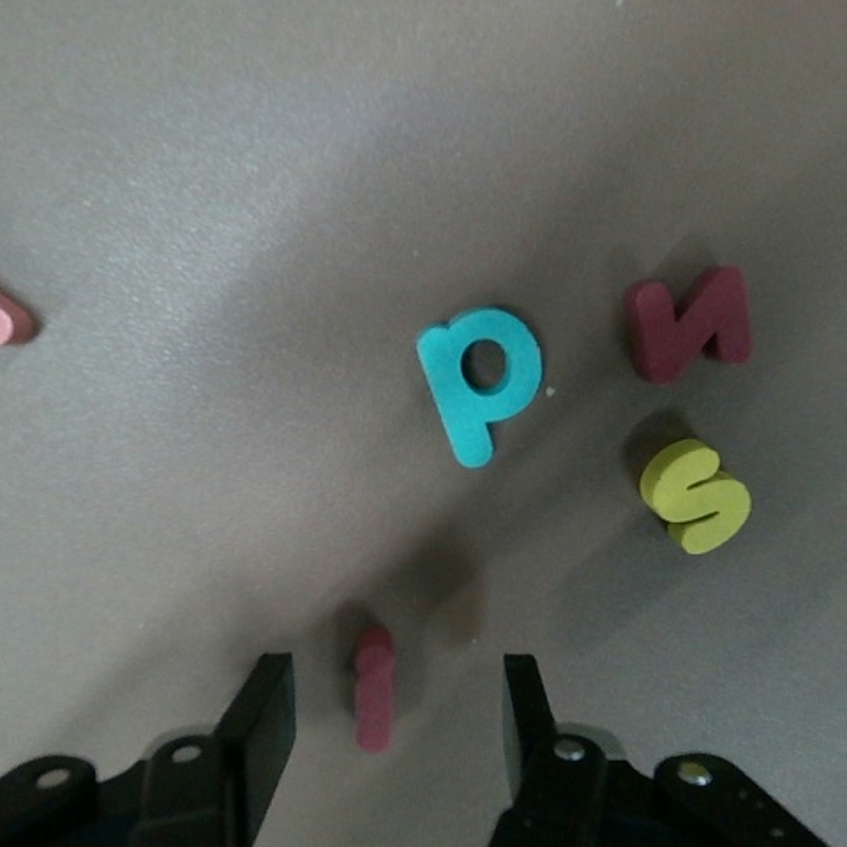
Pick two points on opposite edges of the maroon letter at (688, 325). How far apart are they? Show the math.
Actual size ≈ 2.6 cm
Edge pixels: (629, 337), (749, 313)
Size in the image = √((749 − 629)² + (337 − 313)²) = 122 px
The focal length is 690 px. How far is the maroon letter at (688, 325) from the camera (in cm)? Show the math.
Distance = focal length × actual size ÷ size in the image = 690 × 2.6 ÷ 122 = 14.7 cm
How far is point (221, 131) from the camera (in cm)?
13.7
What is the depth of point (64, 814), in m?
0.101
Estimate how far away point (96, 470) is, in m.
0.149
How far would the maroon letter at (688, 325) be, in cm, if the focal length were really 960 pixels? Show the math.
Distance = focal length × actual size ÷ size in the image = 960 × 2.6 ÷ 122 = 20.5 cm
